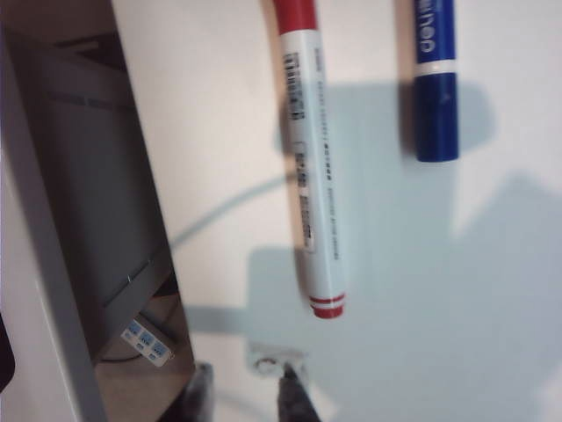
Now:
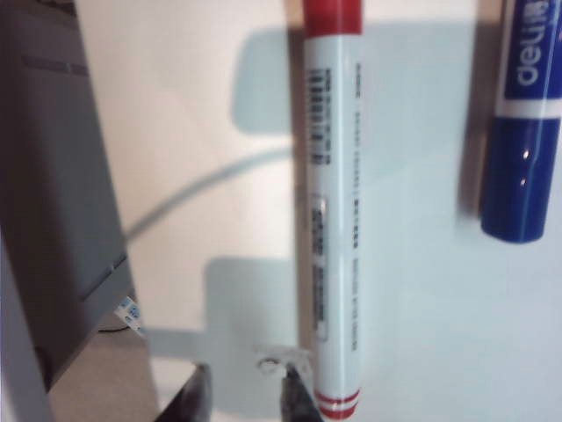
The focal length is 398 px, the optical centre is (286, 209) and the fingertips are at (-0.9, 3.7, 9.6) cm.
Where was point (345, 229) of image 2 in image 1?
[320, 165]
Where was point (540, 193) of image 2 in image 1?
[450, 125]
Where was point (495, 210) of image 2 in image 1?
[423, 142]
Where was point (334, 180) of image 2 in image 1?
[308, 129]
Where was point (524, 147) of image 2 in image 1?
[434, 95]
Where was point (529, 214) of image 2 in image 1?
[445, 139]
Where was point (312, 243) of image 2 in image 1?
[297, 179]
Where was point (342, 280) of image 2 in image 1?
[321, 203]
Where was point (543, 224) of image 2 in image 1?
[457, 146]
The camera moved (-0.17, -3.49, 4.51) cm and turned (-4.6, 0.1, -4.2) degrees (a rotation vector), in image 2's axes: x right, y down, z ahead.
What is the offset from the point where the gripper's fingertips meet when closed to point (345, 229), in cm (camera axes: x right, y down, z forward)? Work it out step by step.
In image 1: (320, 165)
Lens distortion: small
With the camera's turn undone = (320, 165) rotated by (4.6, -0.1, 4.2) degrees = (324, 135)
Parallax in y = 135 - 229 = -94 px
Pixels from centre = 135 - 209 = -74 px
Depth = (focal length × move down - pixels from centre × move ahead) / parallax = (398 × (-3.49) - (-74) × 4.51) / (-94) = (-1389.02 - (-333.74)) / (-94) = -1055.28 / (-94) = 11.2 cm
Right of the camera = (x - centre x) × depth / focal length = (345 - 286) × 11.2 / 398 = 1.7 cm
Down from the camera = (y - centre y) × depth / focal length = (229 - 209) × 11.2 / 398 = 0.6 cm
Offset = (right, down, depth) - fingertips = (1.7, 0.6, 11.2) - (-0.9, 3.7, 9.6) = (2.6, -3.1, 1.6) cm
If I closed now, would that point be between the fingertips? no
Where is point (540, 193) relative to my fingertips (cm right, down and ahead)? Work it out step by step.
In image 1: (450, 125)
Lens distortion: small
With the camera's turn undone = (450, 125) rotated by (4.6, -0.1, 4.2) degrees = (459, 104)
Parallax in y = 104 - 193 = -89 px
Pixels from centre = 104 - 209 = -105 px
Depth = (focal length × move down - pixels from centre × move ahead) / parallax = (398 × (-3.49) - (-105) × 4.51) / (-89) = (-1389.02 - (-473.55)) / (-89) = -915.47 / (-89) = 10.3 cm
Right of the camera = (x - centre x) × depth / focal length = (540 - 286) × 10.3 / 398 = 6.6 cm
Down from the camera = (y - centre y) × depth / focal length = (193 - 209) × 10.3 / 398 = -0.4 cm
Offset = (right, down, depth) - fingertips = (6.6, -0.4, 10.3) - (-0.9, 3.7, 9.6) = (7.5, -4.1, 0.7) cm
If I closed now, would that point be between the fingertips? no
